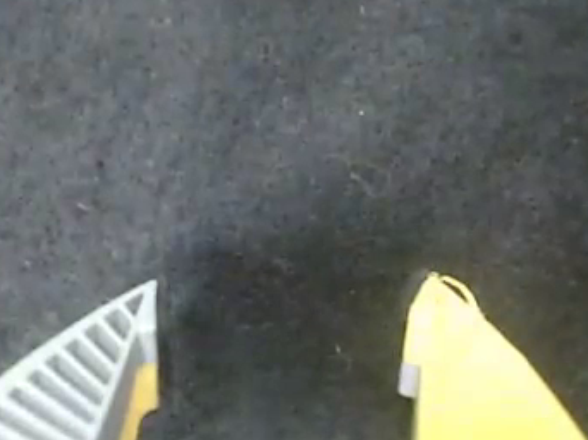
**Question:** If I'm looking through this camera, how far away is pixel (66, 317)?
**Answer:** Looking through the camera, pixel (66, 317) is about 13.1 cm away.

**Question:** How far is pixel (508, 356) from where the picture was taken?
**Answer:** Pixel (508, 356) has a depth from the camera of 11.3 cm.

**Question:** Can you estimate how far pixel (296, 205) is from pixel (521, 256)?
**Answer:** The actual distance between pixel (521, 256) and pixel (296, 205) is close to 3.7 cm.

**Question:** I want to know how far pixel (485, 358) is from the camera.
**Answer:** The camera depth at pixel (485, 358) is 11.2 cm.

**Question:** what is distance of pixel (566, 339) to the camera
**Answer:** The z-distance from the camera to pixel (566, 339) is 13.6 cm.

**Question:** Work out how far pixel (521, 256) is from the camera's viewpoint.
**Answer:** Pixel (521, 256) appears at a camera distance of 13.3 cm.

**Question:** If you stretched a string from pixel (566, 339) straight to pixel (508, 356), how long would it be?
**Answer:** Measured in 3D, the distance from pixel (566, 339) to pixel (508, 356) is 2.8 cm.

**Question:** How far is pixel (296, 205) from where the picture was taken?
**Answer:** In camera coordinates, pixel (296, 205) has a depth of 12.9 cm.

